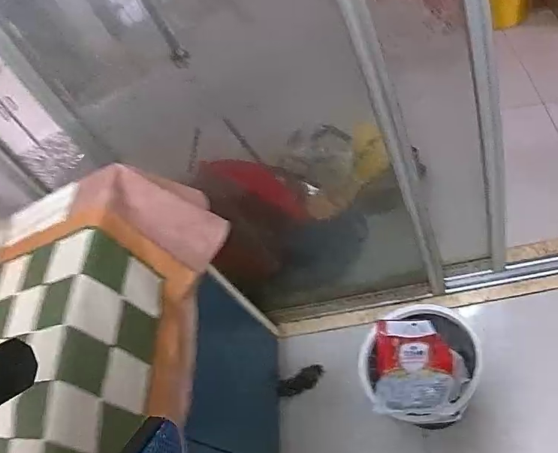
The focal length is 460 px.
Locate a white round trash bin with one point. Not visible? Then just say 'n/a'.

<471, 346>

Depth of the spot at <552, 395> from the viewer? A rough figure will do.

approx. 885mm

